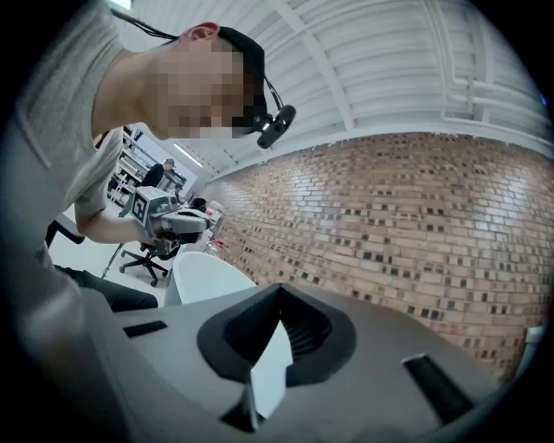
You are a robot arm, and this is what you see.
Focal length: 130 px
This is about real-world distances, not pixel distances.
direct distance the spot at (275, 165)–the spot at (319, 258):
1.76 m.
camera range to the spot at (241, 265):
1.30 m.
the spot at (383, 144) z distance from camera:
1.04 m.
farther target (the spot at (319, 258), the spot at (275, 165)):
The spot at (275, 165).
camera distance the spot at (340, 138) minus the spot at (260, 245):
0.23 m.
